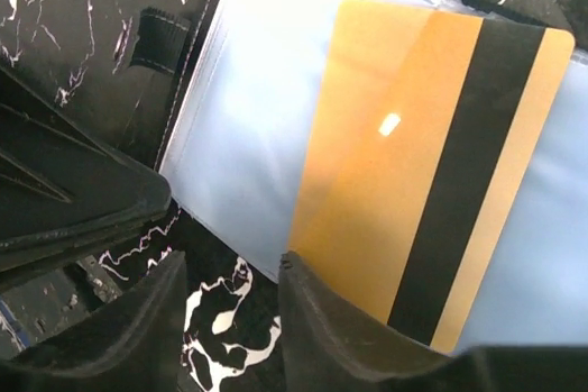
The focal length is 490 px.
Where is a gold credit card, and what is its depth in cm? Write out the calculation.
Location: (443, 80)
Endpoints: (316, 116), (514, 196)
Span in the image = sqrt((514 - 316)^2 + (196 - 116)^2) = 214 px
True span: about 5.6 cm
Distance from the camera = focal length * true span / span in the image = 490 * 5.6 / 214 = 12.8 cm
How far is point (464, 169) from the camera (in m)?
0.12
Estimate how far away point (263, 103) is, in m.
0.16
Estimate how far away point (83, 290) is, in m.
0.25
